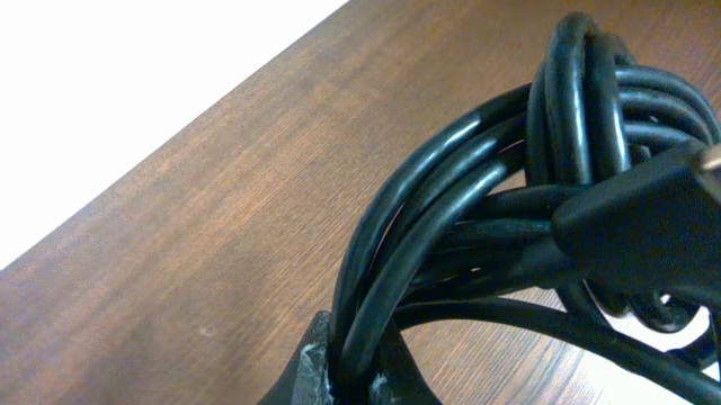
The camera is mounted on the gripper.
pixel <29, 349> range from camera:
29.5 centimeters
pixel <568, 245> range from camera:
6.5 centimeters
pixel <407, 339> range from camera:
27.1 centimeters
pixel <472, 144> range from camera:
7.9 centimeters
pixel <445, 77> range from camera:
40.0 centimeters
pixel <586, 81> range from camera:
7.1 centimeters
depth at pixel <468, 191>:
7.5 centimeters
